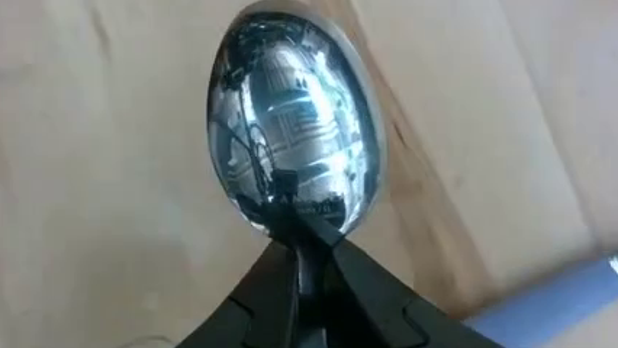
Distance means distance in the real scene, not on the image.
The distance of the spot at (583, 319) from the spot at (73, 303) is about 17 cm.
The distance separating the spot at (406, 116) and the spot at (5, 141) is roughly 13 cm.
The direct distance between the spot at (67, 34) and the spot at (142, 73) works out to 3 cm.
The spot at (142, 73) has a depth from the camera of 15 cm.
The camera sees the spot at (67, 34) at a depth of 15 cm.
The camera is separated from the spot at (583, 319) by 16 cm.
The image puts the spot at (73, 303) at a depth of 14 cm.
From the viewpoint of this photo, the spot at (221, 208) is 15 cm away.
